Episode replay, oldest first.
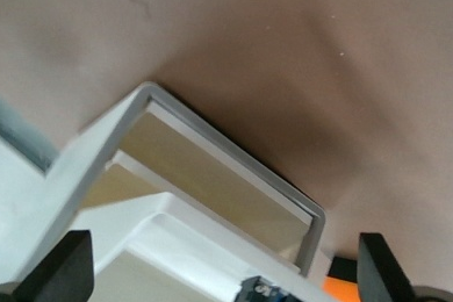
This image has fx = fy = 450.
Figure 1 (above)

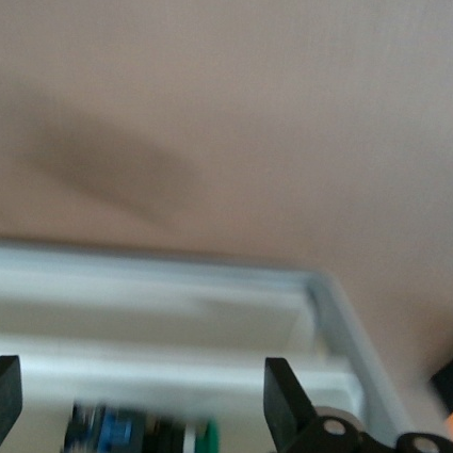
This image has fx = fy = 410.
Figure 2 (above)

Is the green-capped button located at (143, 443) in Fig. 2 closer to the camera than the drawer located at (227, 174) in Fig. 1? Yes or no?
Yes.
